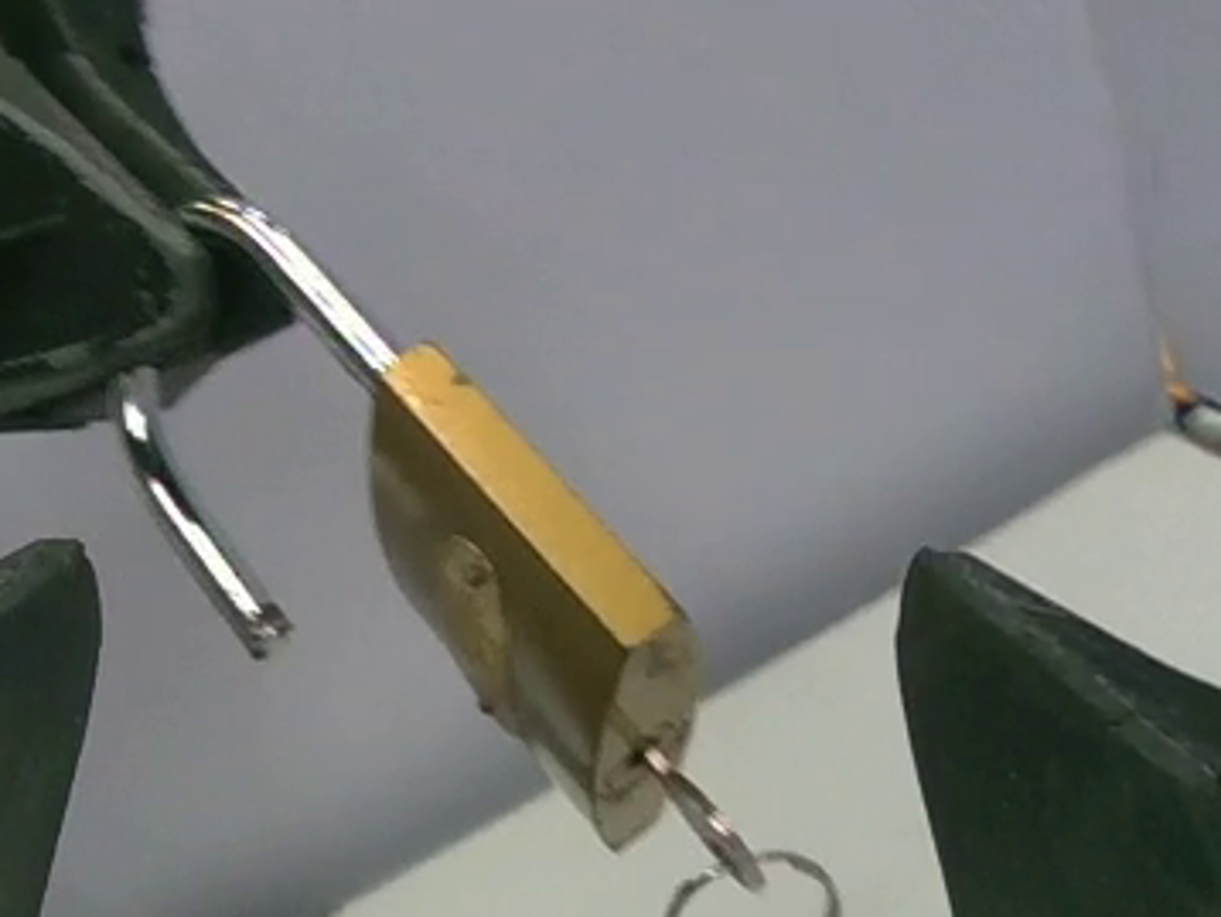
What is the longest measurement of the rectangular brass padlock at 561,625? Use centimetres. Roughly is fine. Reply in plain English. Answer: Roughly 6 cm at its longest.
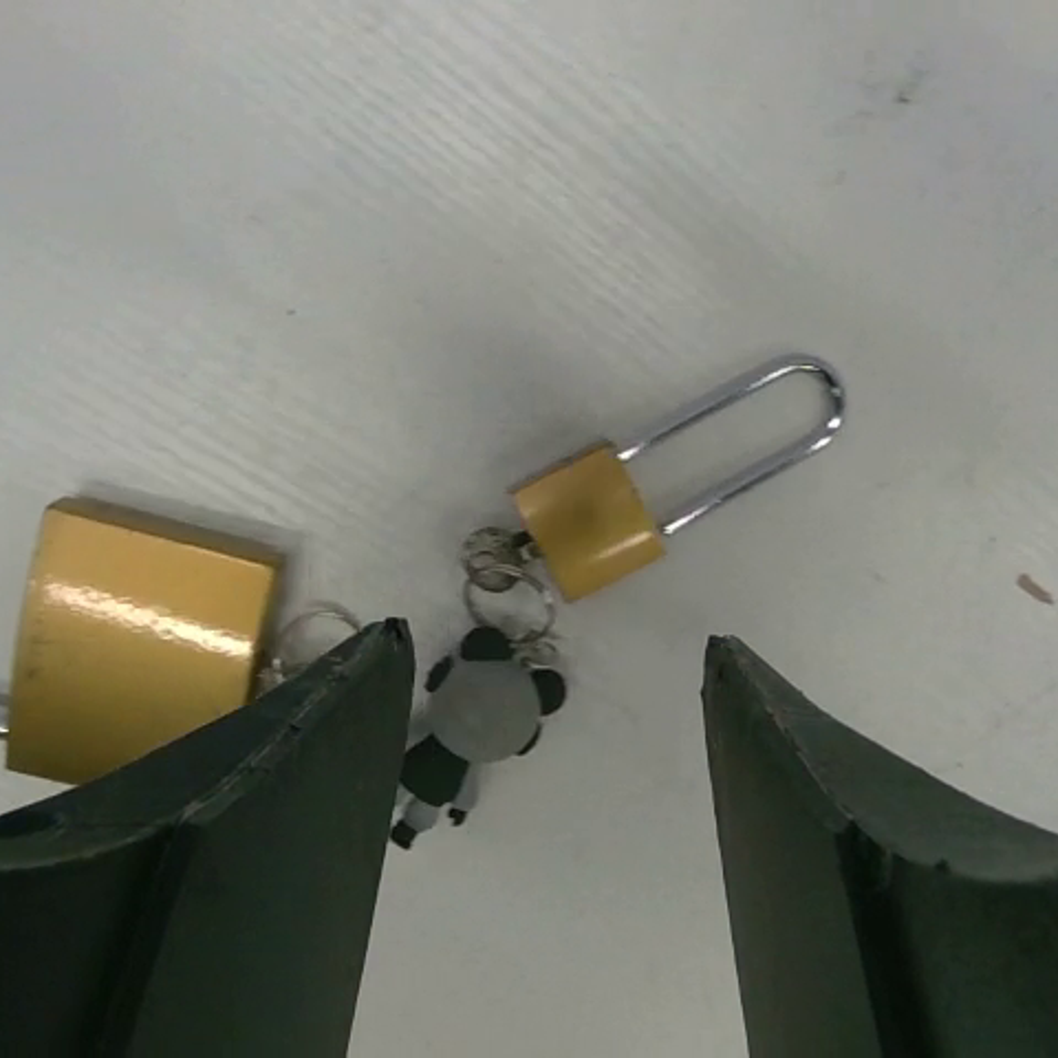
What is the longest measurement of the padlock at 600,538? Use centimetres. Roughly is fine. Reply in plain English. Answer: Roughly 8 cm at its longest.
